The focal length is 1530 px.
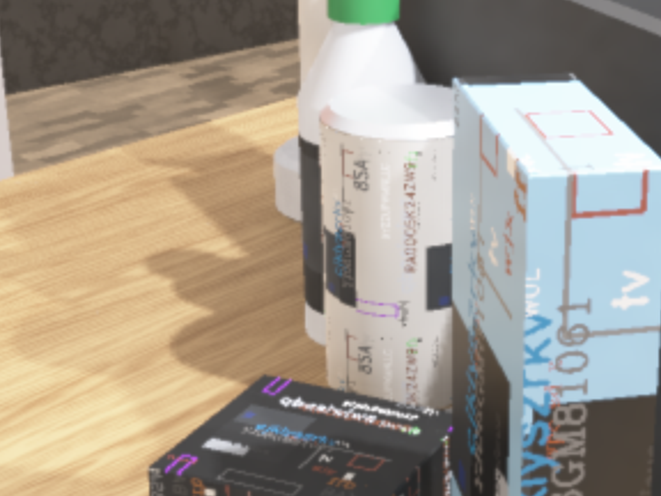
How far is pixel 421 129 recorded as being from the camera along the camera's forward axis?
1.866 ft

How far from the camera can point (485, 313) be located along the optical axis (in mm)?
430

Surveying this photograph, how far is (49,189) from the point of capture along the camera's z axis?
34.72 inches

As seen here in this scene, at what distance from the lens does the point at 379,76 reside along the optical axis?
63.4 cm

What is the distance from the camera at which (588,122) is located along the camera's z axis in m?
0.41

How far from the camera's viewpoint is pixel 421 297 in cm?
59.1

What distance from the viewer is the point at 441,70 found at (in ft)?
2.15

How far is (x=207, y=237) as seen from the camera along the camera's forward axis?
0.81 m
